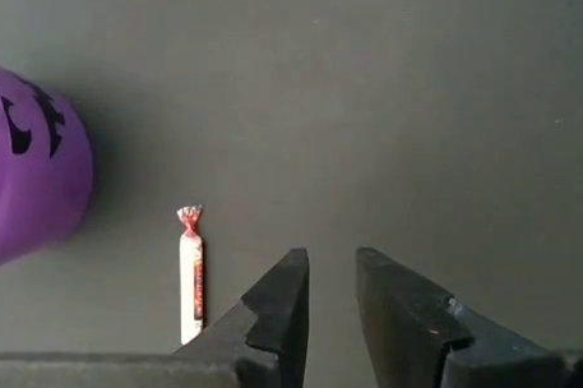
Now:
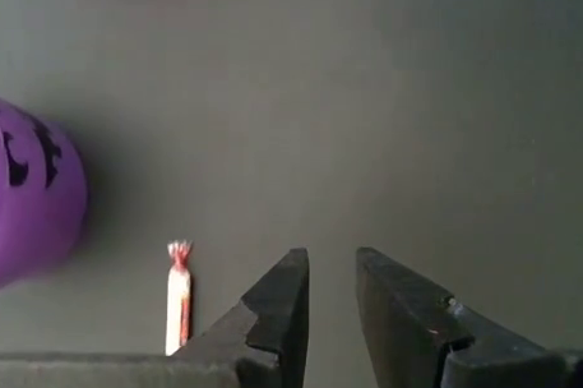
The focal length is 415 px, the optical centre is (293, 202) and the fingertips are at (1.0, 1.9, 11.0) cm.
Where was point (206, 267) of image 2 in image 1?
[217, 231]
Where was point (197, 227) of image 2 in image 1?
[206, 192]
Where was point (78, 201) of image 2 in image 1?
[84, 168]
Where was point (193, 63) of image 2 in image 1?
[195, 21]
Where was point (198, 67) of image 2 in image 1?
[200, 25]
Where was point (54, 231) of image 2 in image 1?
[61, 202]
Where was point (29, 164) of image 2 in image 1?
[32, 131]
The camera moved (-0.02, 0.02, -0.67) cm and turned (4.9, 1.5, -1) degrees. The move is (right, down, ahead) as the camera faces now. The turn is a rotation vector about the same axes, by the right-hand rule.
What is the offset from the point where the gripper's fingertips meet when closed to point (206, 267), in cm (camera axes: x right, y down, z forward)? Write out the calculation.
Match in image 1: (217, 231)
Lens distortion: small
Without the rotation = (217, 231) rotated by (-4.9, -1.5, 1) degrees = (204, 266)
Shift in x = 204 - 206 = -2 px, too small to triangulate
Depth ≈ 24.9 cm
Right of the camera = (x - centre x) · depth / focal length = (206 - 293) · 24.9 / 415 = -5.2 cm
Down from the camera = (y - centre y) · depth / focal length = (267 - 202) · 24.9 / 415 = 3.9 cm
Offset = (right, down, depth) - fingertips = (-5.2, 3.9, 24.9) - (1.0, 1.9, 11.0) = (-6.2, 2.0, 13.9) cm
If I closed now, would that point be between the fingertips? no
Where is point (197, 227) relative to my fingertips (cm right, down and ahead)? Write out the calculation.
Match in image 1: (206, 192)
Lens distortion: small
Without the rotation = (206, 192) rotated by (-4.9, -1.5, 1) degrees = (194, 226)
Shift in x = 194 - 197 = -3 px, too small to triangulate
Depth ≈ 25.0 cm
Right of the camera = (x - centre x) · depth / focal length = (197 - 293) · 25.0 / 415 = -5.8 cm
Down from the camera = (y - centre y) · depth / focal length = (227 - 202) · 25.0 / 415 = 1.5 cm
Offset = (right, down, depth) - fingertips = (-5.8, 1.5, 25.0) - (1.0, 1.9, 11.0) = (-6.8, -0.4, 14.0) cm
If I closed now, would that point be between the fingertips? no
